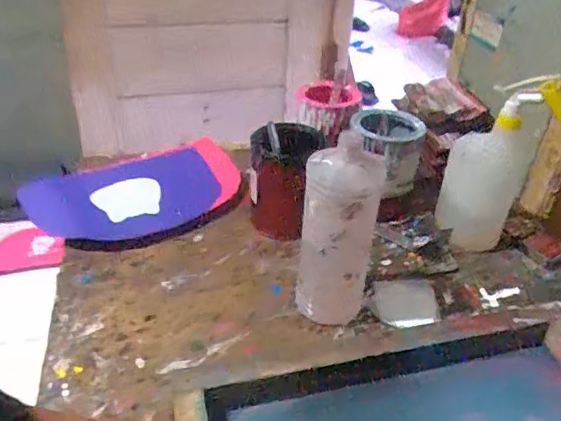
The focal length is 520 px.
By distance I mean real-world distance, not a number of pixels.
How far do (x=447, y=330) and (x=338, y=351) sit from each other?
0.132 meters

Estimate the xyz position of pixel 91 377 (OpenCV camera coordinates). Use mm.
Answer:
(-201, 178, 564)

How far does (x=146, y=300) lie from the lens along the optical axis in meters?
0.653

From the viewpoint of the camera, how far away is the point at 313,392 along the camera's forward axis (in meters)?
0.530

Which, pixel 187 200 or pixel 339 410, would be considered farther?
pixel 187 200

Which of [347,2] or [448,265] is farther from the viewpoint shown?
[347,2]

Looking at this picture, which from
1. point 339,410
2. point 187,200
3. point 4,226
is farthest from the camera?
point 4,226

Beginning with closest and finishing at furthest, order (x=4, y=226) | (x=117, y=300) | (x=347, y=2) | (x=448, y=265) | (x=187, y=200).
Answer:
(x=117, y=300) < (x=448, y=265) < (x=187, y=200) < (x=4, y=226) < (x=347, y=2)

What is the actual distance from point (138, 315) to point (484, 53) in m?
0.759

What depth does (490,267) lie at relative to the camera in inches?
28.53

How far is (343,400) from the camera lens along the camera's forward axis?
1.736 feet

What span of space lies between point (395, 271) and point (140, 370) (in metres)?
0.366

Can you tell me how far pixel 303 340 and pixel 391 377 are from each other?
0.118 m

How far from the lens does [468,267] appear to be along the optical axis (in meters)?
0.724

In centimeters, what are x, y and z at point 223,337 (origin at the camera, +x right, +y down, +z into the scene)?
(-6.6, 14.7, 60.6)

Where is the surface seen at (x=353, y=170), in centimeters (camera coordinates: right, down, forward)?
(7.4, -4.0, 52.3)

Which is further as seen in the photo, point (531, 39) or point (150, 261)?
point (531, 39)

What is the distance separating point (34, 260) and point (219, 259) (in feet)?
4.125

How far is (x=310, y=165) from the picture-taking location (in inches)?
22.14

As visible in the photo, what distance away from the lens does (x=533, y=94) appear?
25.10 inches

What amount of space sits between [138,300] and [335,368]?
26.8 cm

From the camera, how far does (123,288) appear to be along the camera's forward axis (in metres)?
0.668

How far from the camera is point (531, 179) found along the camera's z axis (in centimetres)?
83.7
